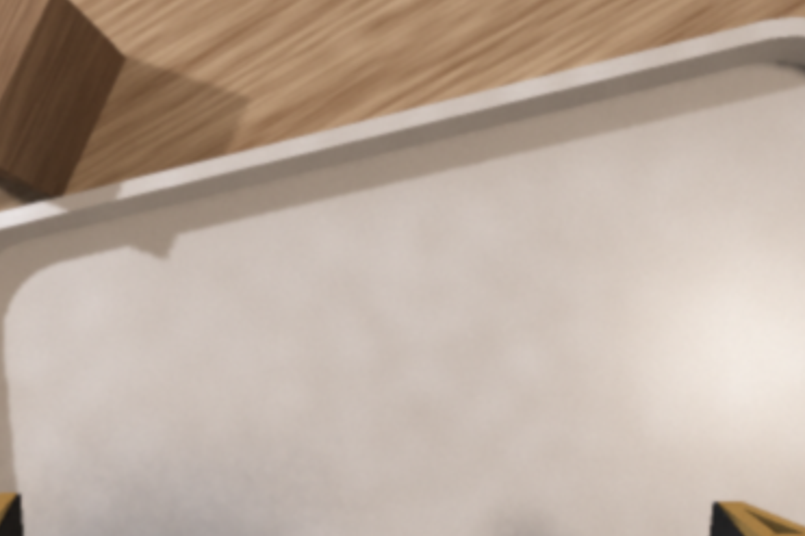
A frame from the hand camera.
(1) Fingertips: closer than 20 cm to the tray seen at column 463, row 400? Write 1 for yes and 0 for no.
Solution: 1
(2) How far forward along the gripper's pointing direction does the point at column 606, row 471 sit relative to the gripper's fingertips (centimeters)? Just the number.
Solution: 9.2
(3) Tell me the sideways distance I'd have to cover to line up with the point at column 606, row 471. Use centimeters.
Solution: right by 6.7
